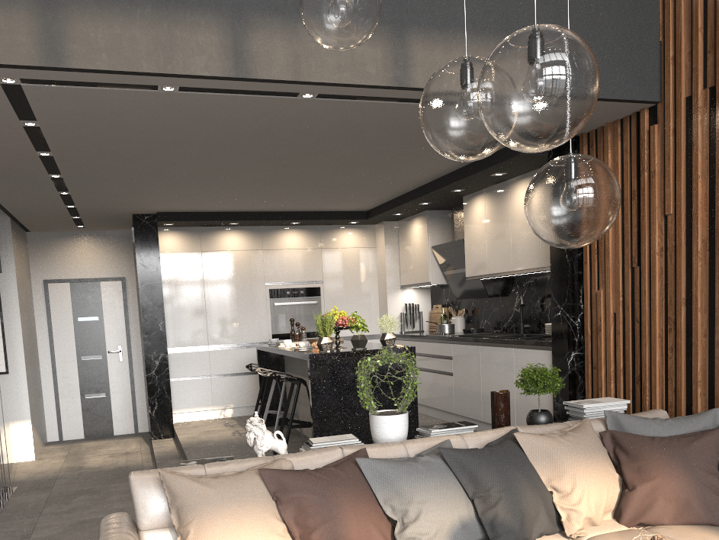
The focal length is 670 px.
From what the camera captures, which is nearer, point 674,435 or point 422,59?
point 674,435

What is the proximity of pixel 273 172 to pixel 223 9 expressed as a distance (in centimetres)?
232

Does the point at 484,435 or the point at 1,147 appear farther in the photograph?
the point at 1,147

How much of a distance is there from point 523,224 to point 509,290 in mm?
1150

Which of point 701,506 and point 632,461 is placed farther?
point 632,461

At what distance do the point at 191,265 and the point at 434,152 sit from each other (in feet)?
12.3

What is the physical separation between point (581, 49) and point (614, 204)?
491 millimetres

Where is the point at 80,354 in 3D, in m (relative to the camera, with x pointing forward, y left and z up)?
(8.44, 3.58, -1.07)

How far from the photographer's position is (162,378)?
743 cm

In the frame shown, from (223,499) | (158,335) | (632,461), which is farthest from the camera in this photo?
(158,335)

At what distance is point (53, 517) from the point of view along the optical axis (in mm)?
4888

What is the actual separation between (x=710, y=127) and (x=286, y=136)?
101 inches

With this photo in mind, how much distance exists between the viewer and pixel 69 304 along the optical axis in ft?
27.7

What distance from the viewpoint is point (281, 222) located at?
808 cm

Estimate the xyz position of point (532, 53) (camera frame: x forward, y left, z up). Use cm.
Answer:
(133, -32, 40)

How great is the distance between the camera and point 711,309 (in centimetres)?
394

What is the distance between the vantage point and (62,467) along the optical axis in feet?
21.9

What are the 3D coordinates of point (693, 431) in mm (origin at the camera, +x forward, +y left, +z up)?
(3371, -1719, -825)

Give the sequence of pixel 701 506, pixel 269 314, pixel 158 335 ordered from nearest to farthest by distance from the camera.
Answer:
pixel 701 506
pixel 158 335
pixel 269 314

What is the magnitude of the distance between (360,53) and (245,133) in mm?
1124

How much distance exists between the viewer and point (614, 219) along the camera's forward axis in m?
1.74

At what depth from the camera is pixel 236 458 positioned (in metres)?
5.63

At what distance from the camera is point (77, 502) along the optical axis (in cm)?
529
